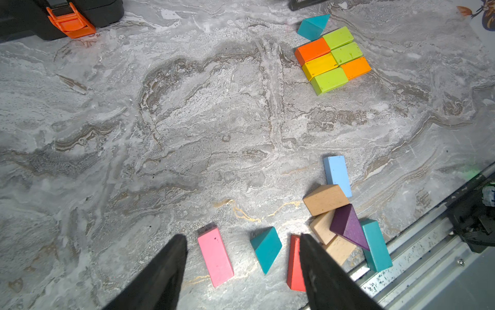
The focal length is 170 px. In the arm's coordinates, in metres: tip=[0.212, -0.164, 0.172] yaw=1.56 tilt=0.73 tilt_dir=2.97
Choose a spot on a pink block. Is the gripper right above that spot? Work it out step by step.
Pink block: pixel (214, 251)
Going straight down, the gripper lands at: (228, 213)
Gap right in the image ≈ -0.019 m
Gap up in the image ≈ -0.042 m
Image right, in the arm's axes = (cos(yaw), sin(yaw)) = (cos(1.56), sin(1.56)) = (0.011, 1.000)
Image up, in the arm's axes = (-sin(yaw), cos(yaw)) = (-1.000, 0.011)
Move = gap right × image right + gap up × image up = -0.019 × (0.011, 1.000) + (-0.042) × (-1.000, 0.011) = (0.042, -0.019) m
New position = tip + move = (0.212, -0.164) + (0.042, -0.019) = (0.254, -0.183) m
Distance to move = √(0.042² + (-0.019)²) = 0.046 m
Lined up (within 0.02 m)? 0.046 ≥ 0.02, so no
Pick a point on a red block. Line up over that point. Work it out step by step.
Red block: pixel (294, 273)
Going straight down, the gripper lands at: (228, 213)
Gap right in the image ≈ 0.091 m
Gap up in the image ≈ -0.073 m
Image right, in the arm's axes = (cos(yaw), sin(yaw)) = (cos(1.56), sin(1.56)) = (0.011, 1.000)
Image up, in the arm's axes = (-sin(yaw), cos(yaw)) = (-1.000, 0.011)
Move = gap right × image right + gap up × image up = 0.091 × (0.011, 1.000) + (-0.073) × (-1.000, 0.011) = (0.074, 0.090) m
New position = tip + move = (0.212, -0.164) + (0.074, 0.090) = (0.286, -0.074) m
Distance to move = √(0.074² + 0.090²) = 0.117 m
Already lined up (within 0.02 m)? 0.117 ≥ 0.02, so no
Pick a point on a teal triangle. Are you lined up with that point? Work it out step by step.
Teal triangle: pixel (318, 21)
Going straight down, the gripper lands at: (228, 213)
Gap right in the image ≈ 0.156 m
Gap up in the image ≈ 0.310 m
Image right, in the arm's axes = (cos(yaw), sin(yaw)) = (cos(1.56), sin(1.56)) = (0.011, 1.000)
Image up, in the arm's axes = (-sin(yaw), cos(yaw)) = (-1.000, 0.011)
Move = gap right × image right + gap up × image up = 0.156 × (0.011, 1.000) + 0.310 × (-1.000, 0.011) = (-0.308, 0.159) m
New position = tip + move = (0.212, -0.164) + (-0.308, 0.159) = (-0.096, -0.005) m
Distance to move = √((-0.308)² + 0.159²) = 0.347 m
Lined up (within 0.02 m)? 0.347 ≥ 0.02, so no
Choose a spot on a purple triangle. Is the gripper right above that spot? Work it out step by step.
Purple triangle: pixel (346, 226)
Going straight down, the gripper lands at: (228, 213)
Gap right in the image ≈ 0.152 m
Gap up in the image ≈ -0.013 m
Image right, in the arm's axes = (cos(yaw), sin(yaw)) = (cos(1.56), sin(1.56)) = (0.011, 1.000)
Image up, in the arm's axes = (-sin(yaw), cos(yaw)) = (-1.000, 0.011)
Move = gap right × image right + gap up × image up = 0.152 × (0.011, 1.000) + (-0.013) × (-1.000, 0.011) = (0.015, 0.152) m
New position = tip + move = (0.212, -0.164) + (0.015, 0.152) = (0.227, -0.012) m
Distance to move = √(0.015² + 0.152²) = 0.153 m
Lined up (within 0.02 m)? 0.153 ≥ 0.02, so no
